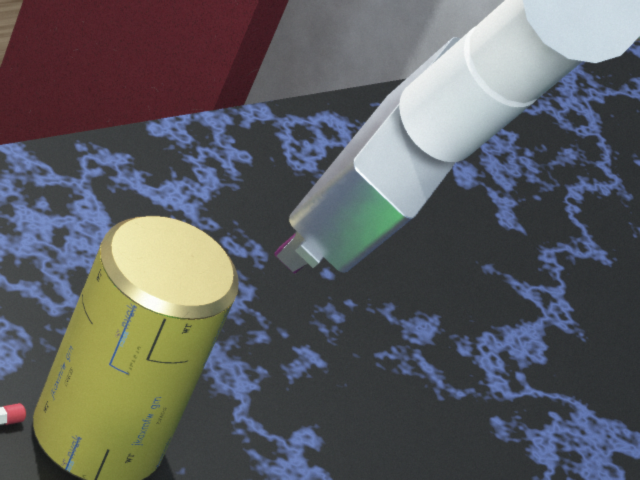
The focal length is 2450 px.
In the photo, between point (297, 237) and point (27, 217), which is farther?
point (27, 217)

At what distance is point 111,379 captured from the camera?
111.9 cm

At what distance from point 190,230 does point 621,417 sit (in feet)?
1.057

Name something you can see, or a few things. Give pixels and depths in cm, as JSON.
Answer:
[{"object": "can", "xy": [134, 349], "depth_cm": 110.5}]

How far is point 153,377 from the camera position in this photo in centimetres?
111.6

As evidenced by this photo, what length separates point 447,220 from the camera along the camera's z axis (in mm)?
1417

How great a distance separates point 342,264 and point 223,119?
1.123ft

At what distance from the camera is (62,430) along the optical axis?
1.149 metres

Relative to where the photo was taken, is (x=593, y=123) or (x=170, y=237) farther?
(x=593, y=123)

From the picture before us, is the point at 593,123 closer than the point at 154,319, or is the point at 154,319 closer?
the point at 154,319

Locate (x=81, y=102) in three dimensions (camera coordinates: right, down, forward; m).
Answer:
(-0.232, -0.134, 2.381)

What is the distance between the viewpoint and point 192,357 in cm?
111.7

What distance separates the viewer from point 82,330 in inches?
44.13

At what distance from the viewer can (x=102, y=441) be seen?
114.2 cm

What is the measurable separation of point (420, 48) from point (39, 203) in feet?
4.090

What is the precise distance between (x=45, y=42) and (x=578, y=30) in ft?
4.864

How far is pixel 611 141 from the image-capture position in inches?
60.56

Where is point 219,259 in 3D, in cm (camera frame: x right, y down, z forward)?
(-4.6, 0.9, 112.5)
